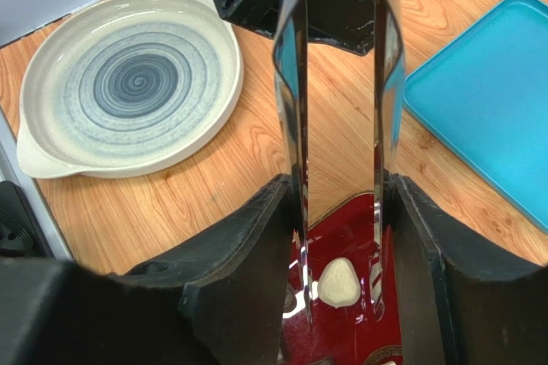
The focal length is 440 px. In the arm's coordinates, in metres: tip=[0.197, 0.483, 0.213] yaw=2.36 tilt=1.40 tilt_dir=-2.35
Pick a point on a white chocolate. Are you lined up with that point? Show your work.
White chocolate: at (338, 289)
Spot straight below the gripper: (342, 288)
Error right in the image ≈ -0.002 m
Error up in the image ≈ -0.001 m
Image right, in the arm's axes = (cos(yaw), sin(yaw)) = (cos(2.36), sin(2.36)) = (-0.710, 0.704)
Image up, in the arm's axes = (-sin(yaw), cos(yaw)) = (-0.704, -0.710)
Move = error right × image right + error up × image up = -0.002 × (-0.710, 0.704) + (-0.001) × (-0.704, -0.710) = (0.002, -0.001) m
New position = tip + move = (0.197, 0.483) + (0.002, -0.001) = (0.199, 0.482) m
Length of the move = √(0.002² + (-0.001)²) = 0.002 m
Lined up (within 0.02 m)? 0.002 < 0.02, so yes
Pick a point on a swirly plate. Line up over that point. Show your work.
Swirly plate: at (132, 81)
Spot straight below the gripper: (342, 288)
Error right in the image ≈ -0.185 m
Error up in the image ≈ 0.175 m
Image right, in the arm's axes = (cos(yaw), sin(yaw)) = (cos(2.36), sin(2.36)) = (-0.710, 0.704)
Image up, in the arm's axes = (-sin(yaw), cos(yaw)) = (-0.704, -0.710)
Move = error right × image right + error up × image up = -0.185 × (-0.710, 0.704) + 0.175 × (-0.704, -0.710) = (0.008, -0.254) m
New position = tip + move = (0.197, 0.483) + (0.008, -0.254) = (0.205, 0.229) m
Length of the move = √(0.008² + (-0.254)²) = 0.254 m
Lined up before moving (within 0.02 m)? 0.254 ≥ 0.02, so no
